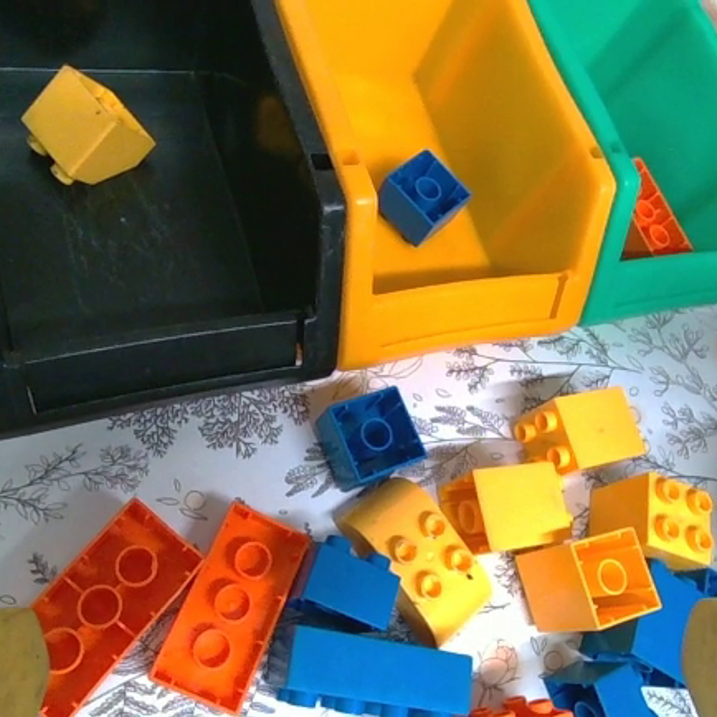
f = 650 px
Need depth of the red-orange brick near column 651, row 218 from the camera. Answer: 35cm.
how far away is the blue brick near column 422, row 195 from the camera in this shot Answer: 29cm.
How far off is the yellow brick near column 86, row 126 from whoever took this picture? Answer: 25cm.
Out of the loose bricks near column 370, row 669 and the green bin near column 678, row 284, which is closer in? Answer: The loose bricks.
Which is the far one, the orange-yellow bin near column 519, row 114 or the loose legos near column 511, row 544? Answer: The orange-yellow bin.
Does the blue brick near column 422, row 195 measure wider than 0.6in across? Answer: Yes.
